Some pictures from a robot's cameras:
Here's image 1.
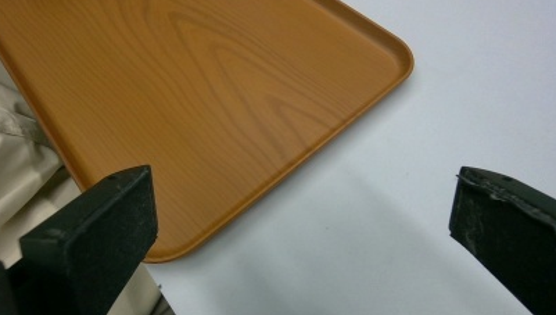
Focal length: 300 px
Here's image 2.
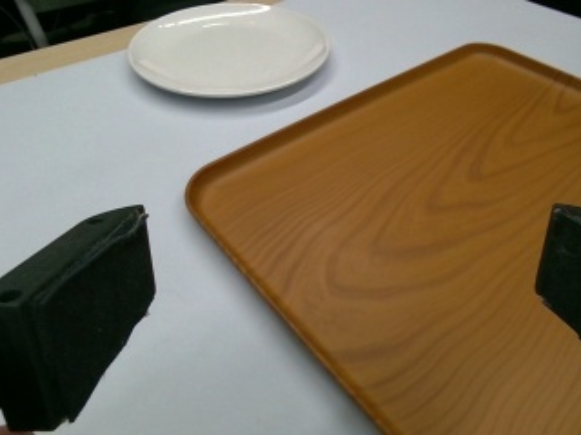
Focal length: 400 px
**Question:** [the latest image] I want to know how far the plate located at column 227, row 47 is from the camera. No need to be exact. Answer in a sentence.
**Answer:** It's about 42 cm away.

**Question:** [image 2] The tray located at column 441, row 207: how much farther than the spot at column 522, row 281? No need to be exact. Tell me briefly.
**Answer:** 4 cm, approximately.

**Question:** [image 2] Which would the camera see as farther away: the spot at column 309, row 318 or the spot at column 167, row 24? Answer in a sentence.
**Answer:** The farther one is the spot at column 167, row 24.

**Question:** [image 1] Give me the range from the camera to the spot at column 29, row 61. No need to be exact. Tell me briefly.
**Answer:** Around 25 cm.

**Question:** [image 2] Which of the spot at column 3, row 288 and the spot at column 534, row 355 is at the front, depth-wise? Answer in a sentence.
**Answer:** That's the spot at column 3, row 288.

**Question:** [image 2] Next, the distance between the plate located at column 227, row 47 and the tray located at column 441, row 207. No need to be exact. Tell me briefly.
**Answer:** Looks like 29 cm.

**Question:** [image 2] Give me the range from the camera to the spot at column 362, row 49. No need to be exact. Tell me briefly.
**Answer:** 43 cm, roughly.

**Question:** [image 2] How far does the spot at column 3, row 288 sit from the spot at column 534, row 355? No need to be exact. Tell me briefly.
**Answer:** ~23 cm

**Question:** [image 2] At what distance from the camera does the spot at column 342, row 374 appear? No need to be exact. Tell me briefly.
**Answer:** Looks like 19 cm.

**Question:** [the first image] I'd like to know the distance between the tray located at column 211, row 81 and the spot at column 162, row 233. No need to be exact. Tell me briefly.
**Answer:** 13 cm or so.

